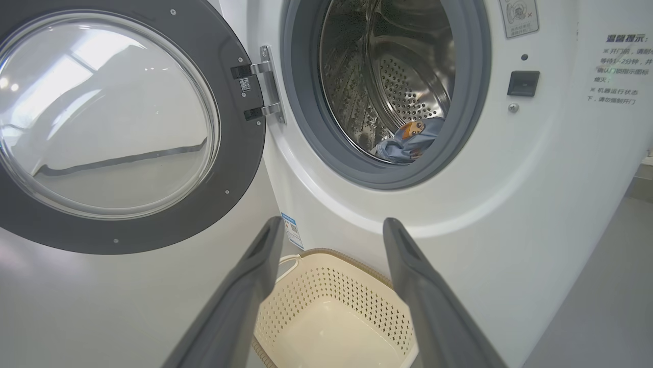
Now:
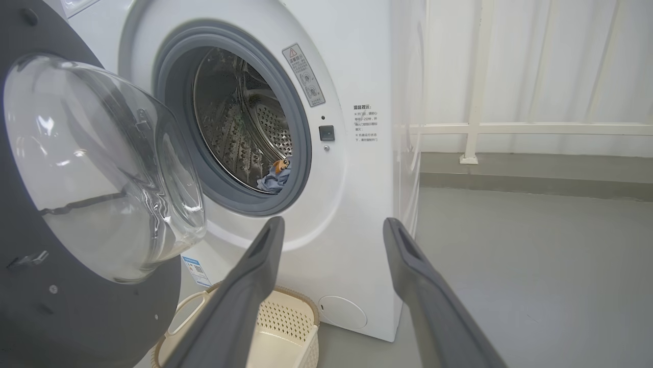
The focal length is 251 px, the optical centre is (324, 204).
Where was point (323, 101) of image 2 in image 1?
[535, 29]
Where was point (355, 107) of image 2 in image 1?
[610, 38]
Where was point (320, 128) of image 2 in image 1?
[514, 74]
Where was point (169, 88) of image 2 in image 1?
[298, 19]
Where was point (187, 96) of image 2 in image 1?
[315, 34]
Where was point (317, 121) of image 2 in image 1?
[509, 64]
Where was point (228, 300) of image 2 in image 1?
on the gripper
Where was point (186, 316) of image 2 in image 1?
[278, 277]
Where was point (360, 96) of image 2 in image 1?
[628, 19]
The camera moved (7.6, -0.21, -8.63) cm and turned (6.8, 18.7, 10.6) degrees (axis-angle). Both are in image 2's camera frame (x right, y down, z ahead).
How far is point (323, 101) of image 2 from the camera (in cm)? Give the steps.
Match in image 1: (535, 29)
Lens distortion: too large to triangulate
Depth by eye: about 34.3 cm
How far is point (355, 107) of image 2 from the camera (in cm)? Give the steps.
Match in image 1: (610, 38)
Lens distortion: too large to triangulate
Depth by eye: about 31.4 cm
